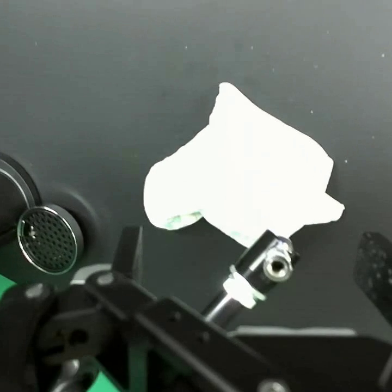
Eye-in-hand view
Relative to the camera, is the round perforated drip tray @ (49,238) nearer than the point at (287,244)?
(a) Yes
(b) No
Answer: b
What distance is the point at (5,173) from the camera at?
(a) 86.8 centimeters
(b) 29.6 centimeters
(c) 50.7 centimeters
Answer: c
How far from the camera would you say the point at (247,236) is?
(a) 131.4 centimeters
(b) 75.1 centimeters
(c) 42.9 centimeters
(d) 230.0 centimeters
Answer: c
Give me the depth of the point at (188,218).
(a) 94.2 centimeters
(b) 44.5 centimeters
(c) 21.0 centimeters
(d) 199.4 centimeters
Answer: b
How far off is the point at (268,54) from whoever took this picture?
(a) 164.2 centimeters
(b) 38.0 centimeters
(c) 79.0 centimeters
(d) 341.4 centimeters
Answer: b
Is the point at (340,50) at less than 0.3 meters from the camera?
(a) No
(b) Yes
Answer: a
